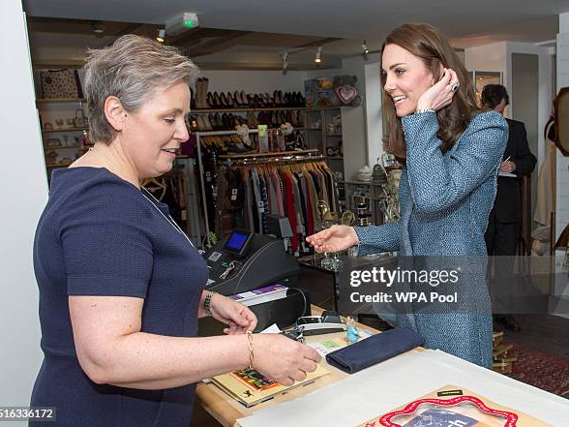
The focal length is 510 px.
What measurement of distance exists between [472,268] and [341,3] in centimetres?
289

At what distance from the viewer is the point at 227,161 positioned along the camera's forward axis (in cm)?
635

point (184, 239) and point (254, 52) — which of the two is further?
point (254, 52)

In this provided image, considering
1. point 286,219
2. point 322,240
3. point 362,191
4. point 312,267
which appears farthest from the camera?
point 362,191

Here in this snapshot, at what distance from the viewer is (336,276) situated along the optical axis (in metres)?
3.15

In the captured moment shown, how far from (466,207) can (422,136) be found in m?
0.25

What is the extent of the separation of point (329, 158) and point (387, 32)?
3531mm

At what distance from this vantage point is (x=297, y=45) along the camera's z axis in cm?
730

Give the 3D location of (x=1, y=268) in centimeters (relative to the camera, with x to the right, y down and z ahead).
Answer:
(-99, 19, 178)

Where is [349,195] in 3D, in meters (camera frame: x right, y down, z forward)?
(0.98, -0.28, 7.63)

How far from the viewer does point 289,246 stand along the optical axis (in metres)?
6.30

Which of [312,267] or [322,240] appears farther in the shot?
[312,267]

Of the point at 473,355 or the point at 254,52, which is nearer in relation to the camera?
the point at 473,355

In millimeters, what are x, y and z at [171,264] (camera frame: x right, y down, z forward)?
(-219, 99, 988)

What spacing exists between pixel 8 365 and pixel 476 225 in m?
1.65

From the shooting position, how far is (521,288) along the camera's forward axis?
4.88 m

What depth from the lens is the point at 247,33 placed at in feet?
19.8

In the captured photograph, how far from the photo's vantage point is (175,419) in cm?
112

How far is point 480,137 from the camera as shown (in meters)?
1.35

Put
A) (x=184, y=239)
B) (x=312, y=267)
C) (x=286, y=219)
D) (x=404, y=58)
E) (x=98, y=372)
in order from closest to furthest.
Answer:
(x=98, y=372), (x=184, y=239), (x=404, y=58), (x=286, y=219), (x=312, y=267)

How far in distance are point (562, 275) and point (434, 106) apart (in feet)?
14.4

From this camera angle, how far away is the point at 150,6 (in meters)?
3.60

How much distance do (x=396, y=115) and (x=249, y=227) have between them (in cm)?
462
